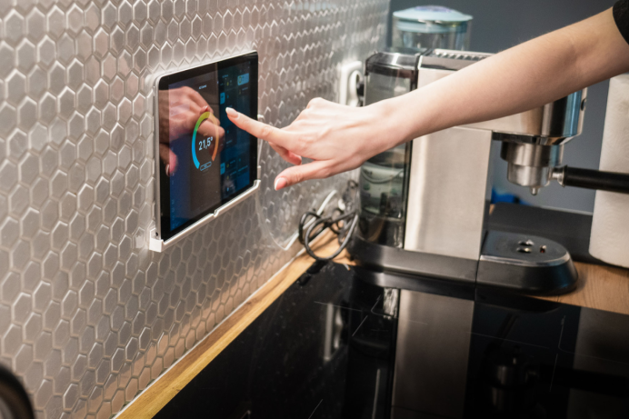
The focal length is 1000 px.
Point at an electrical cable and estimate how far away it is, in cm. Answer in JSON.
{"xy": [330, 222], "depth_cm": 135.7}
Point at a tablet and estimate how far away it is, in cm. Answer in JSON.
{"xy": [203, 144], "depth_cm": 102.9}
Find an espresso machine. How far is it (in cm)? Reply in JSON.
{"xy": [457, 186], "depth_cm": 124.0}
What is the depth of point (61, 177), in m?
0.871
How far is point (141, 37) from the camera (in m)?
0.936
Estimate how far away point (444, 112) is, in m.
0.944
